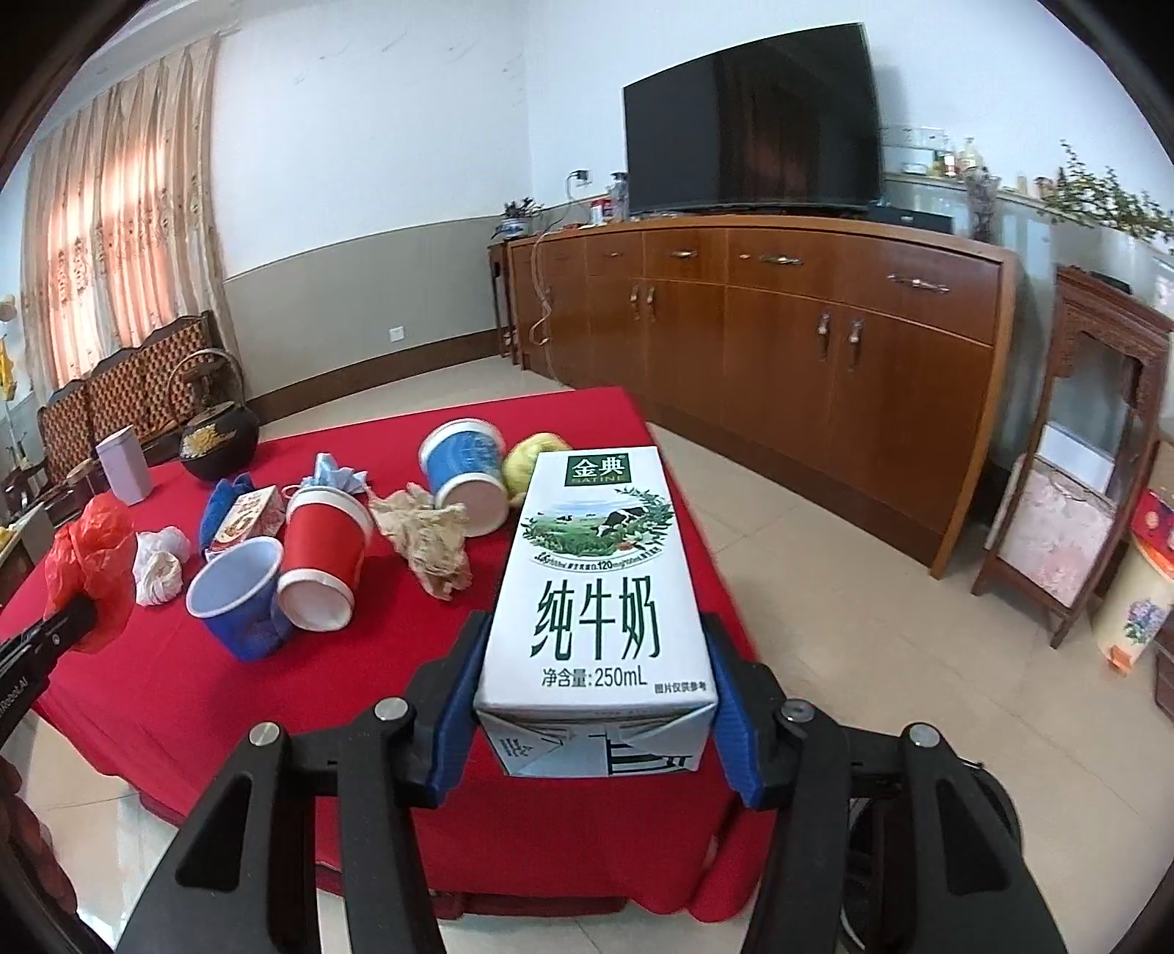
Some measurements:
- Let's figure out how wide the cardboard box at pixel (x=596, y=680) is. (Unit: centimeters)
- 5.1 centimeters
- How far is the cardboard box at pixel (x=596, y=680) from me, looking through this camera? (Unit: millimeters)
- 94 millimeters
